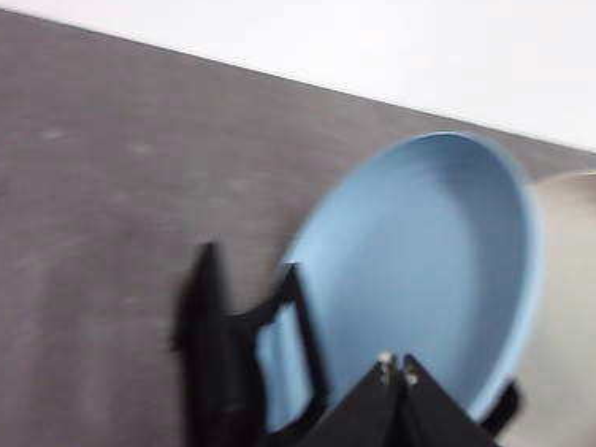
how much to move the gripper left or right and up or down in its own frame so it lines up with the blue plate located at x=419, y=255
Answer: 1.3 centimeters to the right; 9.0 centimeters down
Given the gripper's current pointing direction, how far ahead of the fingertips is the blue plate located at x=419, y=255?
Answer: 28.2 centimeters
